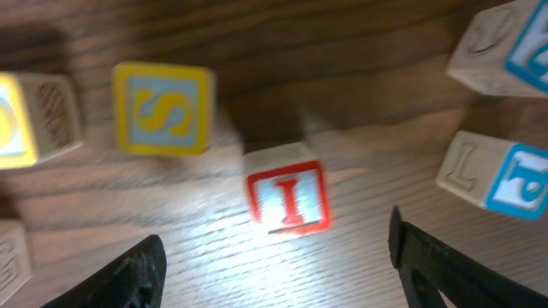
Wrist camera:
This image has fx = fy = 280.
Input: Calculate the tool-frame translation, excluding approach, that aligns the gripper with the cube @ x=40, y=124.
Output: 3.1 in to the left; 1.6 in up
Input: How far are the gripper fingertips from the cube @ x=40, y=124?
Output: 3.6 in
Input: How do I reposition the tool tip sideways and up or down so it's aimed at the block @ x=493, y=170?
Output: 3.7 in to the right; 0.6 in up
